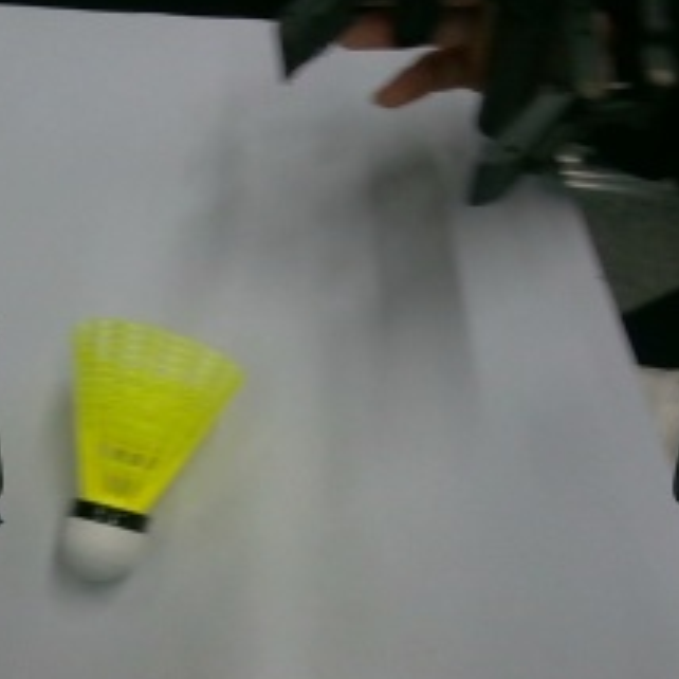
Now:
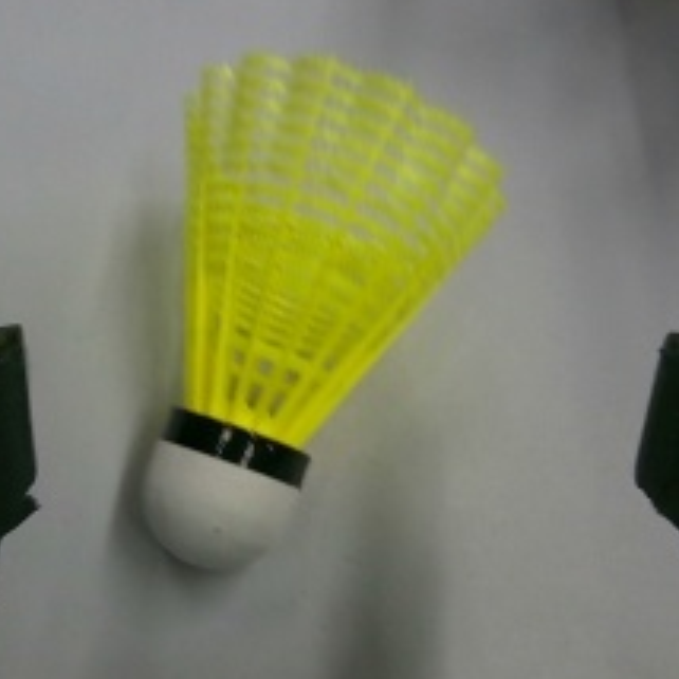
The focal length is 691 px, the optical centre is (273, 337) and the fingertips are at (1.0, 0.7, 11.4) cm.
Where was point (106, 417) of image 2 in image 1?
[48, 509]
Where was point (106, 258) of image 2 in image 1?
[44, 417]
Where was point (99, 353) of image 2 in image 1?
[43, 473]
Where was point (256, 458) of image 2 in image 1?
[121, 520]
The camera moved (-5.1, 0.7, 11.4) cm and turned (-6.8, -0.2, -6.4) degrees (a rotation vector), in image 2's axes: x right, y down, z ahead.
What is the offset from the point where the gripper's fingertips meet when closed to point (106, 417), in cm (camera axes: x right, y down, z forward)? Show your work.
In image 1: (48, 509)
Lens distortion: small
Without the rotation = (48, 509) rotated by (6.8, 0.2, 6.4) degrees = (42, 399)
Shift in x = 42 − 106 = -64 px
Pixels from centre = 42 − 273 = -231 px
Depth = (focal length × move right − pixels from centre × move ahead) ÷ shift = (691 × (-5.1) − (-231) × 11.4) ÷ (-64) = (-3524.1 − (-2633.4)) ÷ (-64) = -890.7 ÷ (-64) = 13.9 cm
Right of the camera = (x − centre x) × depth ÷ focal length = (106 − 273) × 13.9 ÷ 691 = -3.4 cm
Down from the camera = (y − centre y) × depth ÷ focal length = (417 − 337) × 13.9 ÷ 691 = 1.6 cm
From the fingertips = (right, down, depth) − fingertips = (-3.4, 1.6, 13.9) − (1.0, 0.7, 11.4) = (-4.4, 0.9, 2.5) cm
Between the fingers? no
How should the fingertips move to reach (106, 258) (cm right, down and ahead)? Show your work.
In image 1: (44, 417)
Lens distortion: small
Without the rotation = (44, 417) rotated by (6.8, 0.2, 6.4) degrees = (45, 309)
Shift in x = 45 − 106 = -61 px
Pixels from centre = 45 − 273 = -228 px
Depth = (focal length × move right − pixels from centre × move ahead) ÷ shift = (691 × (-5.1) − (-228) × 11.4) ÷ (-61) = (-3524.1 − (-2599.2)) ÷ (-61) = -924.9 ÷ (-61) = 15.2 cm
Right of the camera = (x − centre x) × depth ÷ focal length = (106 − 273) × 15.2 ÷ 691 = -3.7 cm
Down from the camera = (y − centre y) × depth ÷ focal length = (258 − 337) × 15.2 ÷ 691 = -1.7 cm
From the fingertips = (right, down, depth) − fingertips = (-3.7, -1.7, 15.2) − (1.0, 0.7, 11.4) = (-4.7, -2.4, 3.8) cm
Between the fingers? no
